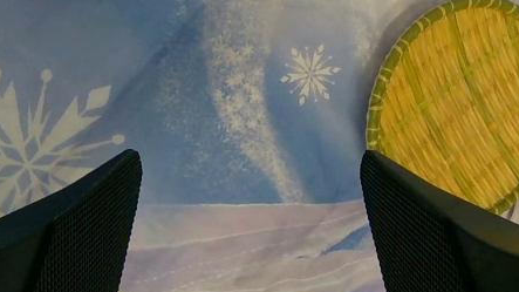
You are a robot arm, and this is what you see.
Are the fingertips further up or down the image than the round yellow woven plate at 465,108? down
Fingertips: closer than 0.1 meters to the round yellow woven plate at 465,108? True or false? false
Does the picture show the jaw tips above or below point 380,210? above
